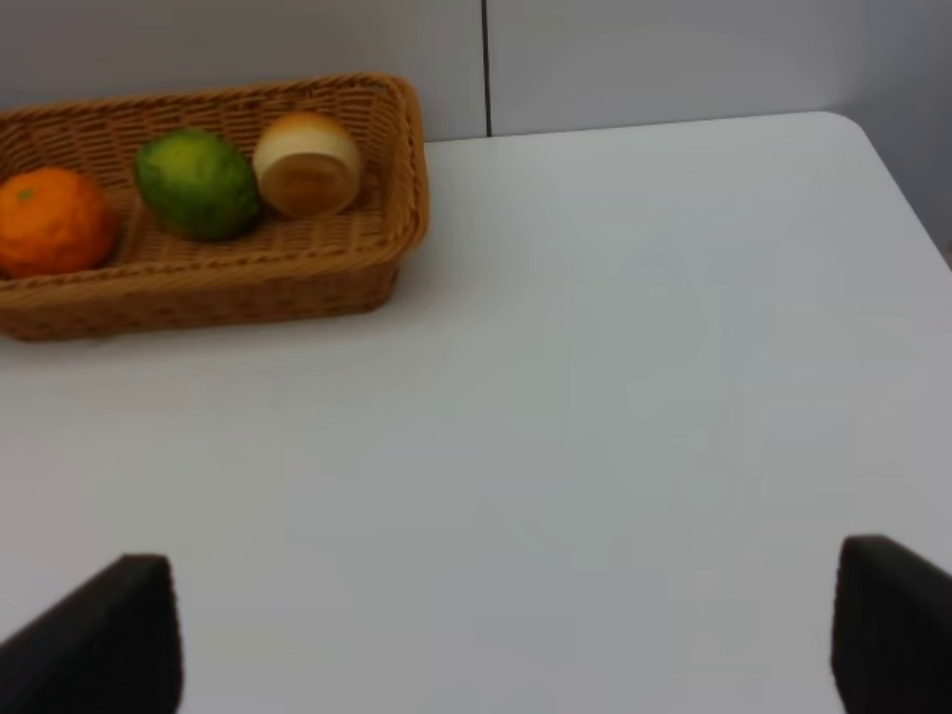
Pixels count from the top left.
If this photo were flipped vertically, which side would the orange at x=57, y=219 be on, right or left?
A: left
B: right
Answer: A: left
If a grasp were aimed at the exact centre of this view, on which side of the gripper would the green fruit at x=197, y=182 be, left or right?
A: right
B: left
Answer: B: left
